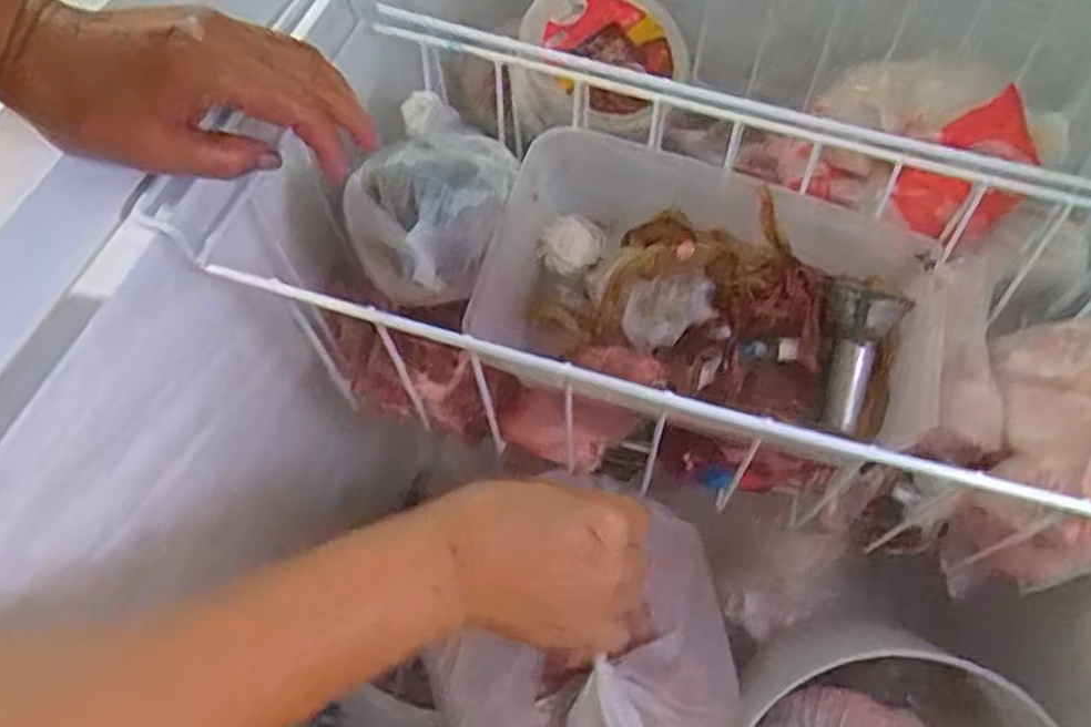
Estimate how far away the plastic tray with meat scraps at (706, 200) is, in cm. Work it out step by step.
Opposite edges: (519, 173), (907, 284)
Real span ≈ 23.9 cm
Apparent span = √((907 - 519)² + (284 - 173)²) = 404 px
Focal length ≈ 820 px
Depth = focal length × real span / apparent span = 820 × 23.9 / 404 = 48.5 cm
